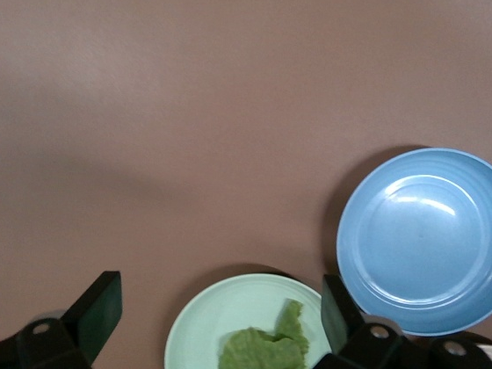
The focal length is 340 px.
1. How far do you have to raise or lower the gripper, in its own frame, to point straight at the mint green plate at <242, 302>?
It's 10.9 centimetres down in the gripper's frame.
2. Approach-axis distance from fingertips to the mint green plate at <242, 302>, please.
19.6 centimetres from the fingertips.
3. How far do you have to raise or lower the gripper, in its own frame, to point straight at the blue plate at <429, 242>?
You'd move 4.2 centimetres down.
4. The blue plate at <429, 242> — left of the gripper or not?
No.
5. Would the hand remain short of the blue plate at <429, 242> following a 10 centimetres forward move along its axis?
Yes.
